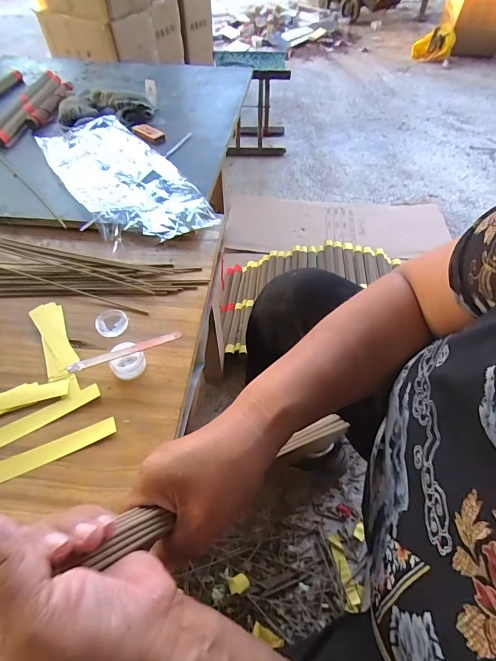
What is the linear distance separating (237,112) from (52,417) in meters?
0.70

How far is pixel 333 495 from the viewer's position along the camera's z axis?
0.74 metres

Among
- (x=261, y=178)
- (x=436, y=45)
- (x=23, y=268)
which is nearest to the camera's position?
(x=23, y=268)

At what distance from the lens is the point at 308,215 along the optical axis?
4.071ft

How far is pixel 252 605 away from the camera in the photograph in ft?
2.02

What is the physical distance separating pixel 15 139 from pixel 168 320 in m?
0.56

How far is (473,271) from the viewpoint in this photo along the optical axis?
23.6 centimetres

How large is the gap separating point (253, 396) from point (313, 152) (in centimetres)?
151.4

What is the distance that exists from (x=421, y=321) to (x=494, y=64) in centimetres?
257.3

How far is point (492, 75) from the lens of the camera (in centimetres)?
194.6

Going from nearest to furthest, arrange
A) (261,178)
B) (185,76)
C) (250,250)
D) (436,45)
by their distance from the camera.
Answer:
(185,76) → (250,250) → (261,178) → (436,45)

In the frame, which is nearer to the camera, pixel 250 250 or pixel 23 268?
pixel 23 268

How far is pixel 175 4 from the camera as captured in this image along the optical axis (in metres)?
1.75

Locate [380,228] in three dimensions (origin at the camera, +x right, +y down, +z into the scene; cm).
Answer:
(43.5, -33.4, 121.1)

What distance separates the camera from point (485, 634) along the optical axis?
147mm

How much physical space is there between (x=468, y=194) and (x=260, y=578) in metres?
1.35

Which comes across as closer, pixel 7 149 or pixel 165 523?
pixel 165 523

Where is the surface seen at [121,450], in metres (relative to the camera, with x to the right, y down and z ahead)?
(-0.124, 0.118, 0.361)

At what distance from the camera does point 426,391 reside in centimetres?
22.4

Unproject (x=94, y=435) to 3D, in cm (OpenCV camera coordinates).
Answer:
(-15.4, 10.5, 36.9)

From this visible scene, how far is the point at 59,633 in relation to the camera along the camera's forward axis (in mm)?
143

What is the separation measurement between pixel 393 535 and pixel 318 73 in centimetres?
237.2

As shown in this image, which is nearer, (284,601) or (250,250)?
(284,601)
